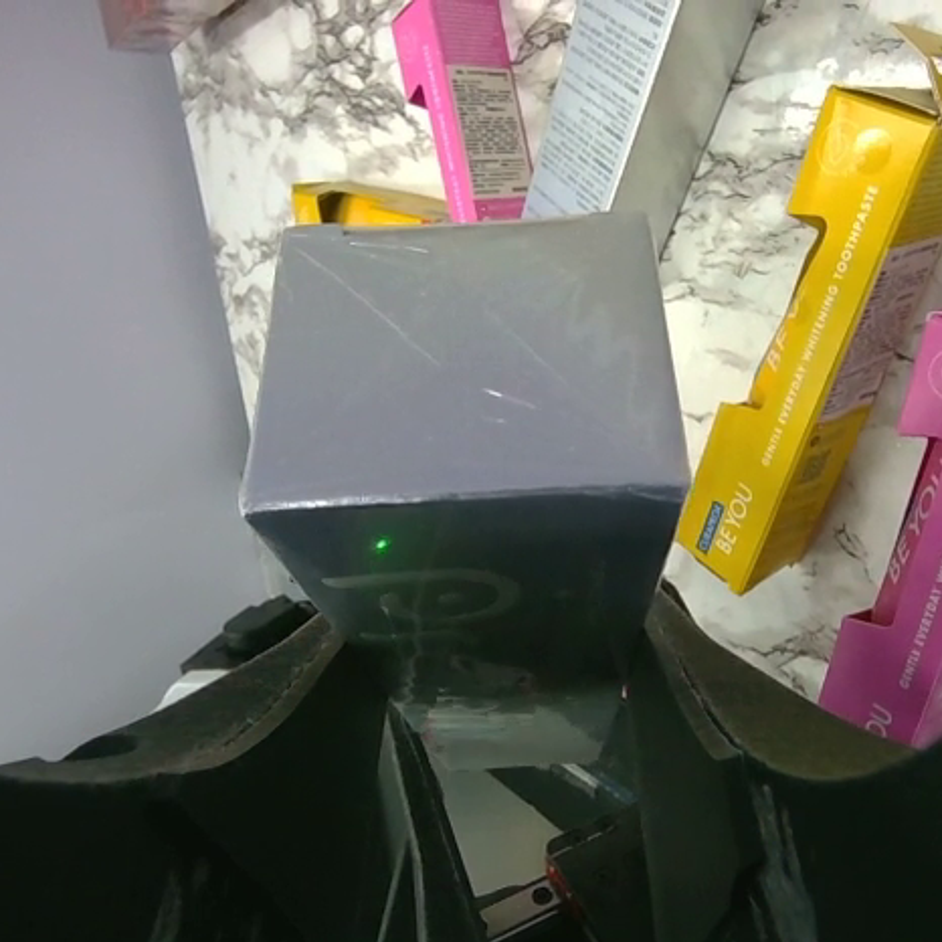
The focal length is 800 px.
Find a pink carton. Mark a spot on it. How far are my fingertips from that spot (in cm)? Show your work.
Where the fingertips would meet: pixel (506, 594), depth ≈ 14.9 cm
Pink carton: pixel (449, 41), depth ≈ 32.2 cm
Ahead = object depth - fingertip depth = 32.2 - 14.9 = 17.3 cm
Right of the fingertips ≈ -3.0 cm
Down from the fingertips ≈ -20.3 cm
Straight-line distance = sqrt(ahead^2 + right^2 + down^2) = sqrt(17.3^2 + (-3.0)^2 + (-20.3)^2) = 26.8 cm
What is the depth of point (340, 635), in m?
0.11
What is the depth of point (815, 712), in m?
0.08
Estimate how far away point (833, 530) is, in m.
0.28
